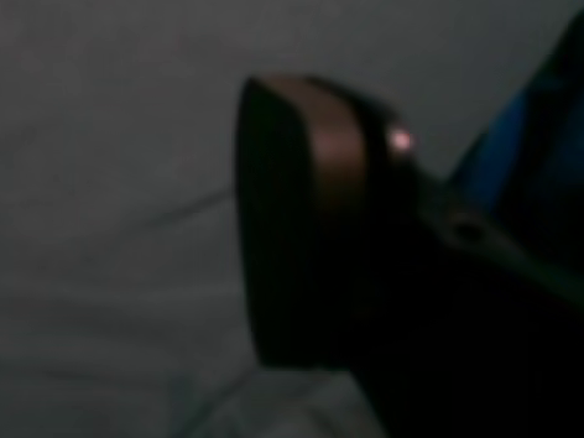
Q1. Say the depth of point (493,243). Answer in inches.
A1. 3

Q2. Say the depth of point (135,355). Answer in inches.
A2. 7

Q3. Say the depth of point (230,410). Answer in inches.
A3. 7

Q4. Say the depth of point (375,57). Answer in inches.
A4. 8

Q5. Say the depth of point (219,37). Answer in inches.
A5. 8

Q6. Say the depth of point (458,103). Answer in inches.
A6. 9

